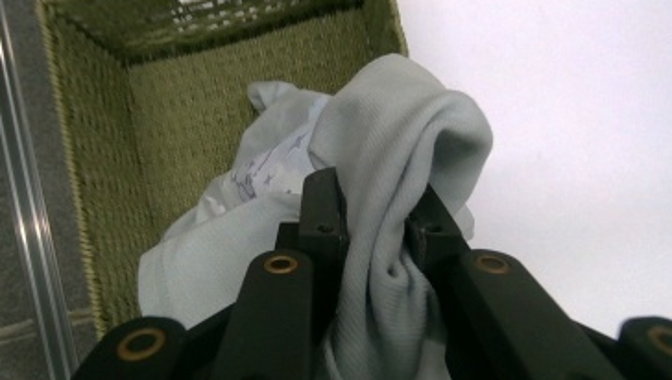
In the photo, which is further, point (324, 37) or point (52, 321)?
point (52, 321)

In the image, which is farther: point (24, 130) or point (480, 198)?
point (24, 130)

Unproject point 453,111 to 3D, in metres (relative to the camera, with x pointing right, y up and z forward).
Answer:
(0.027, 0.018, 0.094)

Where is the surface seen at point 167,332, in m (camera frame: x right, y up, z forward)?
(-0.026, -0.022, 0.060)

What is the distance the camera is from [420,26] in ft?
1.309

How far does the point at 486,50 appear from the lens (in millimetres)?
398

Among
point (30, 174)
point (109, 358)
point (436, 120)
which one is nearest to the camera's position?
point (109, 358)

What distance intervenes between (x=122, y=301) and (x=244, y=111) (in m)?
0.199

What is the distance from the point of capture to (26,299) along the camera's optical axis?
999 millimetres

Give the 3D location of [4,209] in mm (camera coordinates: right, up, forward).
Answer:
(-858, -51, 995)

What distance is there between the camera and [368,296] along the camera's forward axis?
86 millimetres

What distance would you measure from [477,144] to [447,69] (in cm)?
32.2

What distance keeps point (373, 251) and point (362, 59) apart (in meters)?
0.335

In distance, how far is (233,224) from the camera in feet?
0.516

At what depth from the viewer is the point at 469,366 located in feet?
0.224

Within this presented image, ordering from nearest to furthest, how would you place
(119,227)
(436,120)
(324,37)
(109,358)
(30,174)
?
(109,358) → (436,120) → (119,227) → (324,37) → (30,174)

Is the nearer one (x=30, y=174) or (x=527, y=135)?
(x=527, y=135)

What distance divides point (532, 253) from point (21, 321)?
120.4cm

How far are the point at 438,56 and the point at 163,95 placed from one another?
10.89 inches

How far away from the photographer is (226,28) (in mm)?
372

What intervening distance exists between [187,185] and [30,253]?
2.943 ft

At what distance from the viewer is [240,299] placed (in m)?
0.064

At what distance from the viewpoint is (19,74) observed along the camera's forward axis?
1007 mm
